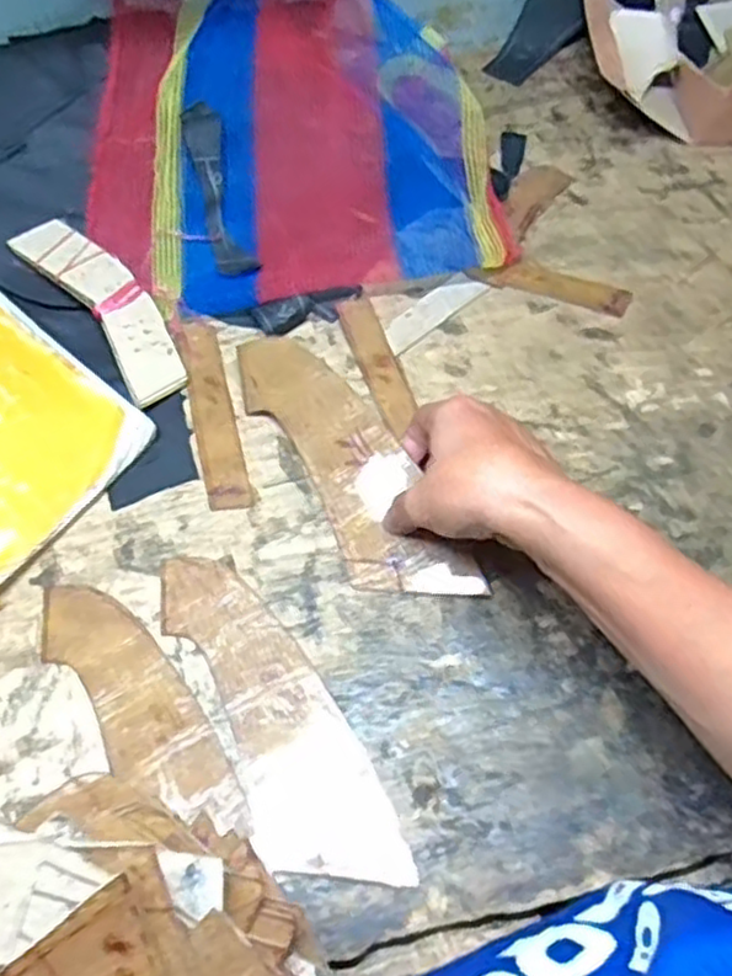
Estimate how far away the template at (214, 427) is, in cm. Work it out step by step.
Opposite edges: (188, 320), (234, 509)
Real span: about 12.0 cm
Span in pixels = sqrt((234 - 188)^2 + (509 - 320)^2) = 195 px
Focal length: about 820 px
Distance = focal length * real span / span in pixels = 820 * 12.0 / 195 = 50.5 cm
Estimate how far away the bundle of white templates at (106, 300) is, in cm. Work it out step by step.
Opposite edges: (42, 223), (177, 392)
Real span: about 13.8 cm
Span in pixels = sqrt((177 - 42)^2 + (392 - 223)^2) = 216 px
Distance = focal length * real span / span in pixels = 820 * 13.8 / 216 = 52.4 cm
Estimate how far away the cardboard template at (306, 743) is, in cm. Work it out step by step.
Opposite edges: (211, 560), (345, 879)
Real span: about 17.4 cm
Span in pixels = sqrt((345 - 211)^2 + (879 - 560)^2) = 346 px
Distance = focal length * real span / span in pixels = 820 * 17.4 / 346 = 41.2 cm
